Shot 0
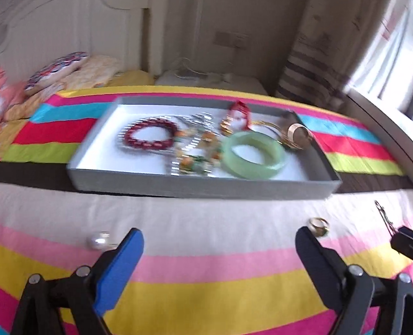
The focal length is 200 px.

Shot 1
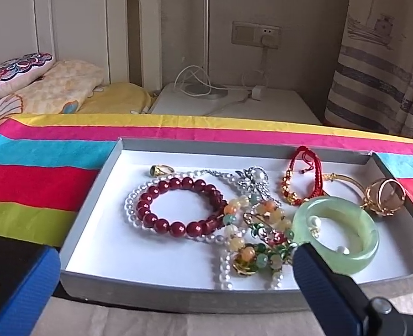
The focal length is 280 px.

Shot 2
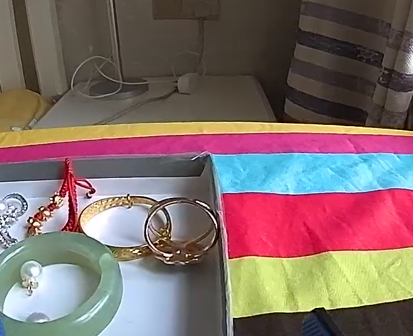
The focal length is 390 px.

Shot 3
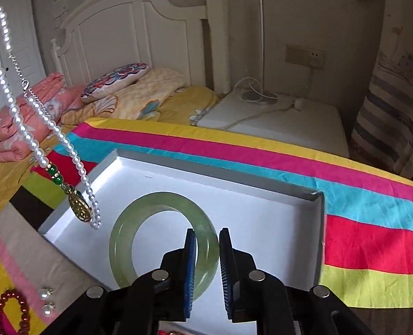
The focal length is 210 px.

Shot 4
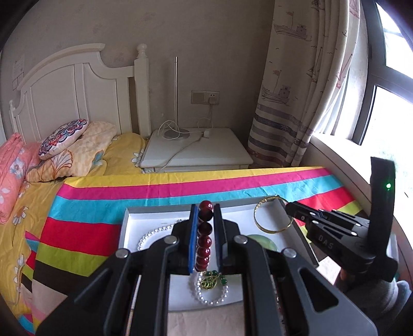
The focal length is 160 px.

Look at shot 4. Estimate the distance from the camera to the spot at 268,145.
The camera's distance to the spot at 268,145 comes out to 76 cm.
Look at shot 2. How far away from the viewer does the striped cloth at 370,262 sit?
Measured from the camera, the striped cloth at 370,262 is 22 cm away.
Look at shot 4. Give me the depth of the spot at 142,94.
The camera sees the spot at 142,94 at a depth of 80 cm.
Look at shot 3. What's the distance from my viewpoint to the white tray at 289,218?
The range from the camera to the white tray at 289,218 is 22 cm.
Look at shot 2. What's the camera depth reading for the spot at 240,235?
Seen from the camera, the spot at 240,235 lies at a depth of 24 cm.
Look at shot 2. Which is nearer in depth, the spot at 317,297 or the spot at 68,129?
Between the spot at 317,297 and the spot at 68,129, the one closer to the camera is the spot at 317,297.
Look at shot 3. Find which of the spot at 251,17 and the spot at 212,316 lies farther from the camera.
In terms of distance to the camera, between the spot at 251,17 and the spot at 212,316 the larger belongs to the spot at 251,17.
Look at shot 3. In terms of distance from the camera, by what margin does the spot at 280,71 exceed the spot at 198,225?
Subtracting the depth of the spot at 198,225 from that of the spot at 280,71 gives 73 cm.
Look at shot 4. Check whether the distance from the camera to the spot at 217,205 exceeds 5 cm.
yes
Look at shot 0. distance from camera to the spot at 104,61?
The depth of the spot at 104,61 is 83 cm.
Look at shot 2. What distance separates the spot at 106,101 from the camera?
From where the picture was taken, the spot at 106,101 is about 88 cm away.
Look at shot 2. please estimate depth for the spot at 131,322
The camera's distance to the spot at 131,322 comes out to 18 cm.
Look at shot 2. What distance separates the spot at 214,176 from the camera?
The camera is separated from the spot at 214,176 by 24 cm.
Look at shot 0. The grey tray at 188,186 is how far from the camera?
The distance between the lens and the grey tray at 188,186 is 18 cm.
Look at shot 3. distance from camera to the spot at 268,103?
The scene depth at the spot at 268,103 is 82 cm.
